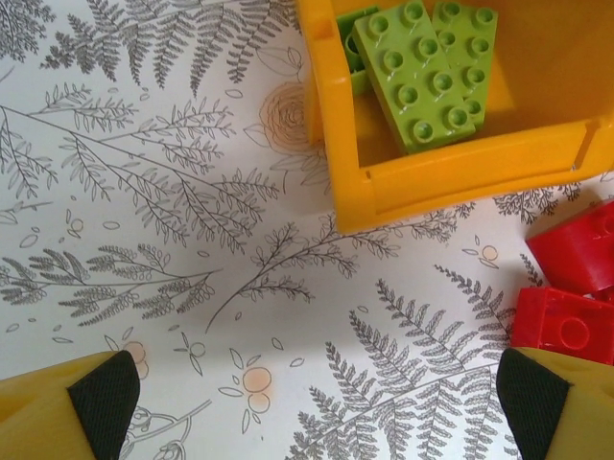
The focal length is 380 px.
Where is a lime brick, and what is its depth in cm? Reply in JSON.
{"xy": [399, 48], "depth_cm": 15.8}
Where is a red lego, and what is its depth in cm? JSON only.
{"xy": [559, 321], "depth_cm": 15.4}
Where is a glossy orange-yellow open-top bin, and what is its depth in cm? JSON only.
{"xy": [547, 134], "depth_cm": 14.5}
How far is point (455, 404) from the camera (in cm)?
16.8
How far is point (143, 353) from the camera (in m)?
0.17
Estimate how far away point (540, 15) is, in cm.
16.4
